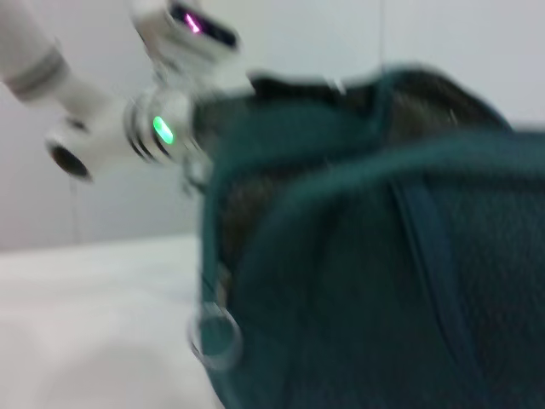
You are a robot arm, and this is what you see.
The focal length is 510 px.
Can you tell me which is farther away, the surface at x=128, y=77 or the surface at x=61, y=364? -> surface at x=128, y=77
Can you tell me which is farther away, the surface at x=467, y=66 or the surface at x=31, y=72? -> surface at x=467, y=66
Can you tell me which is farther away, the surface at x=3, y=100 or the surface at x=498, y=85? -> surface at x=3, y=100
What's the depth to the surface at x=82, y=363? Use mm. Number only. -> 420
